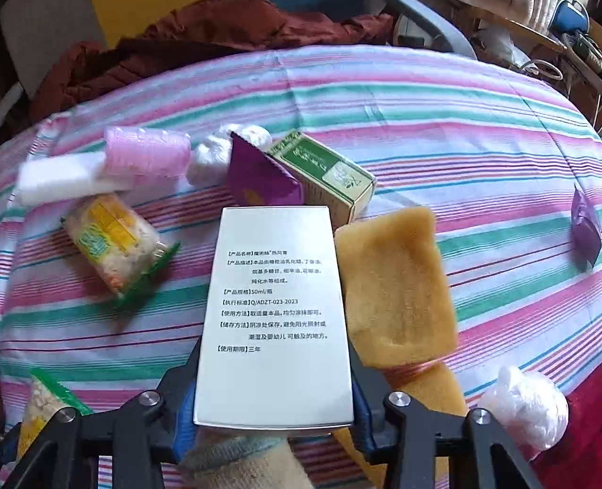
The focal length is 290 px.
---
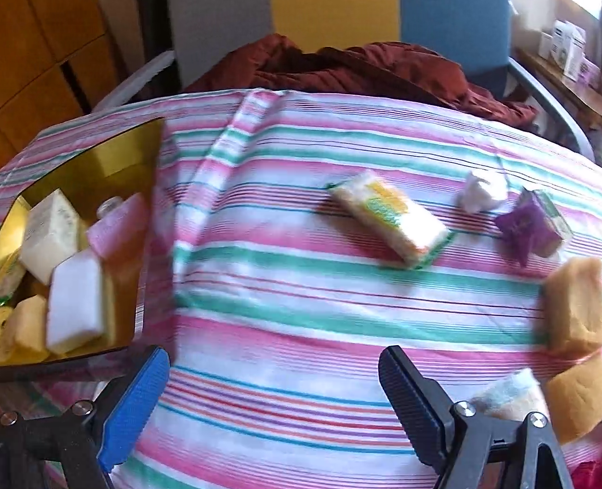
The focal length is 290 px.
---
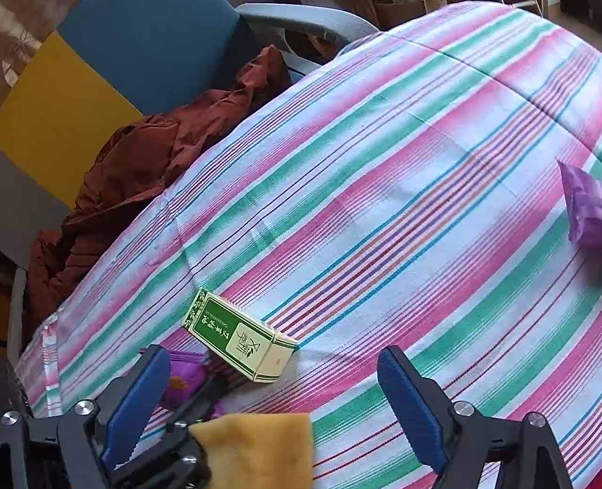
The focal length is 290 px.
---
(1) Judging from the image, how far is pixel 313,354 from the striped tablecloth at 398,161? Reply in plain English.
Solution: The actual distance between pixel 313,354 and the striped tablecloth at 398,161 is close to 0.147 m.
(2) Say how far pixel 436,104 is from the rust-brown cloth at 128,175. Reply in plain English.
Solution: As the crow flies, pixel 436,104 to the rust-brown cloth at 128,175 is 0.408 m.
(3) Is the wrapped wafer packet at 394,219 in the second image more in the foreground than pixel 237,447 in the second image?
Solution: No.
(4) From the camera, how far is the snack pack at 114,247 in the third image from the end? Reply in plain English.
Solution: The snack pack at 114,247 in the third image from the end sits 0.168 m from the camera.
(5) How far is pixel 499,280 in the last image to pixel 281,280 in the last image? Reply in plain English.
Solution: Pixel 499,280 in the last image and pixel 281,280 in the last image are 0.143 m apart.
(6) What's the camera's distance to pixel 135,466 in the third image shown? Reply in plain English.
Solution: The estimated depth of pixel 135,466 in the third image shown from the camera is 0.105 m.
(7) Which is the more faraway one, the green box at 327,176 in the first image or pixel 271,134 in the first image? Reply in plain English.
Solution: Between the green box at 327,176 in the first image and pixel 271,134 in the first image, the greater distance from the camera belongs to pixel 271,134 in the first image.
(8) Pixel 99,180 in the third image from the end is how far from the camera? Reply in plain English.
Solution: Measured from the camera, pixel 99,180 in the third image from the end is 0.175 m away.
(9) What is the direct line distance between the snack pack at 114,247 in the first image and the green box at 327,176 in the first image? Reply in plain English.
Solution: distance from the snack pack at 114,247 in the first image to the green box at 327,176 in the first image is roughly 0.149 m
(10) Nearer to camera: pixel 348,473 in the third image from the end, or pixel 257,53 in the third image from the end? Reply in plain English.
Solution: From the camera's viewpoint, the closer of pixel 348,473 in the third image from the end and pixel 257,53 in the third image from the end is pixel 348,473 in the third image from the end.
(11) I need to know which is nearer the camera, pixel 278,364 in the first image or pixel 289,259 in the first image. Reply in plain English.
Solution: Between pixel 289,259 in the first image and pixel 278,364 in the first image, the nearer to the camera turns out to be pixel 278,364 in the first image.
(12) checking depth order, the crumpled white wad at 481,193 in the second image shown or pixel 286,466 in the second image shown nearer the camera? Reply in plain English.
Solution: The nearer to the camera, of the crumpled white wad at 481,193 in the second image shown and pixel 286,466 in the second image shown, is pixel 286,466 in the second image shown.
